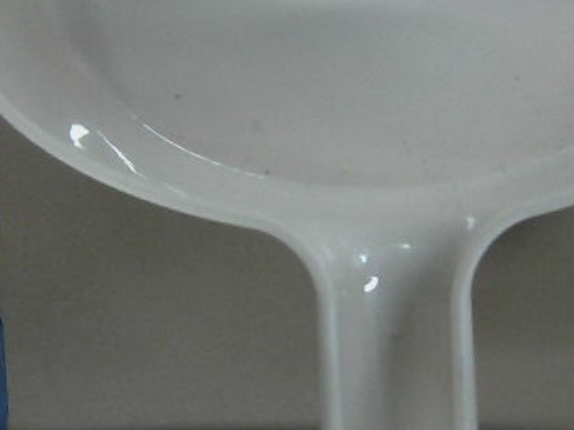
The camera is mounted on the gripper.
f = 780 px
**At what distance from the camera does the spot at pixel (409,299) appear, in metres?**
0.157 m

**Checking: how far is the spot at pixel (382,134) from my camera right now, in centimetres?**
22.1 cm

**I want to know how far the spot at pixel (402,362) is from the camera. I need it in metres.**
0.154 m

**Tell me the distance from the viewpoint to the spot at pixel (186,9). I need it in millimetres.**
231 mm

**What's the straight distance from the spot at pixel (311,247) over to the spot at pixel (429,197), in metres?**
0.056 m

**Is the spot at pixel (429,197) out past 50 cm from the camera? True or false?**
False

